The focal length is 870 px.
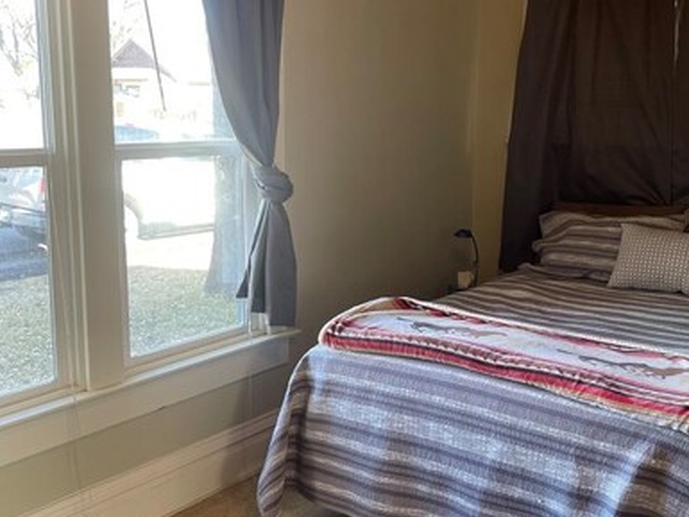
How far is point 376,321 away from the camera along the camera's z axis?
2.69 meters

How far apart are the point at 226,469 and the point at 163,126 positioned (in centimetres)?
122

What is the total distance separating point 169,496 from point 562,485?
4.53 ft

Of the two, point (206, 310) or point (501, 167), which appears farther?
point (501, 167)

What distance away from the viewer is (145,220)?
112 inches

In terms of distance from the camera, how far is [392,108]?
3746mm

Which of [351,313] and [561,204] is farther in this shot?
[561,204]

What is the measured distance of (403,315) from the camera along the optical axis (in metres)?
2.75

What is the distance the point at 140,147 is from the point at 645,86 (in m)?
2.25

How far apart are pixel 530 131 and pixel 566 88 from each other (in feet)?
0.84

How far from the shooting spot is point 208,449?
10.1ft

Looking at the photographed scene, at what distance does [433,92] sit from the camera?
401 centimetres

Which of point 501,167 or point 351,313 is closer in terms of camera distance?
point 351,313

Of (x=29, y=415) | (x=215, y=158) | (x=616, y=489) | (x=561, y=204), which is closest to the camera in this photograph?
(x=616, y=489)

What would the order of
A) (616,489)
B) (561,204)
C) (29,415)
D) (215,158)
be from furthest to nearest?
1. (561,204)
2. (215,158)
3. (29,415)
4. (616,489)

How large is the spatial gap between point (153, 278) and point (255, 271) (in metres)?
0.36

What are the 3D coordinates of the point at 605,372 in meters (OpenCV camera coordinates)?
(0.67, 0.29, 2.18)

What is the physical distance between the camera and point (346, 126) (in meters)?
3.49

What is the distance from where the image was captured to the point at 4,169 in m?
2.43

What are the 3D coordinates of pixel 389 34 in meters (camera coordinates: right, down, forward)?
(0.19, -0.95, 3.68)

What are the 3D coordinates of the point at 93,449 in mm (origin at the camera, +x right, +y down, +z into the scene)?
(-755, 581, 2705)

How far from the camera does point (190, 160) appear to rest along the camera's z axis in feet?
9.73

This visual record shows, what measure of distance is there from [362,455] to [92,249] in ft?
3.29
